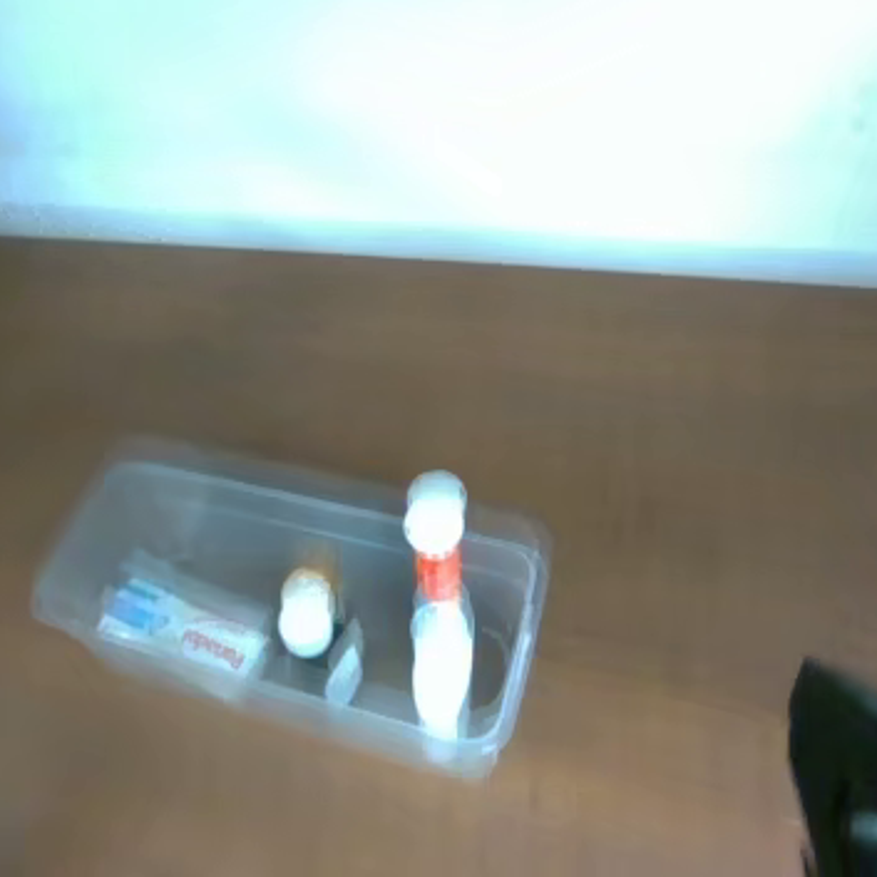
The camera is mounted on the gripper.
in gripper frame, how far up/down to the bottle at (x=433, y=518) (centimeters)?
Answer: You'd move 17.1 centimeters down.
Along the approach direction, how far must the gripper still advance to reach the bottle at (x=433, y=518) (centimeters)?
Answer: 33.3 centimeters along the approach axis.
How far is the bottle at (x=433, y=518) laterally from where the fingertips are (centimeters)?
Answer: I'd say 5.4 centimeters to the right.
